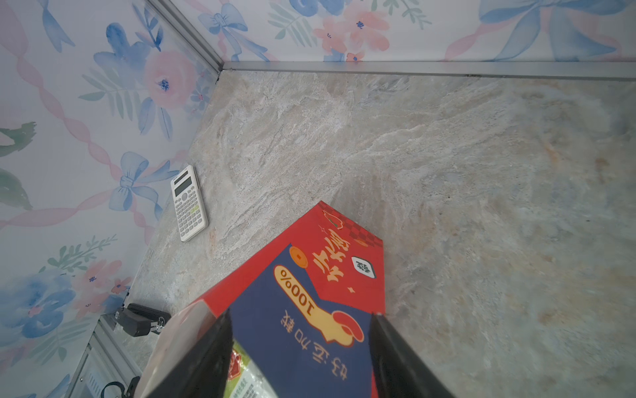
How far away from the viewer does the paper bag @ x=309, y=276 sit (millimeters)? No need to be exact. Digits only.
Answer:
175
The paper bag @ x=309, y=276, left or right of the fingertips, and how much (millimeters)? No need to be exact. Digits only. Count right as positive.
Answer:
9
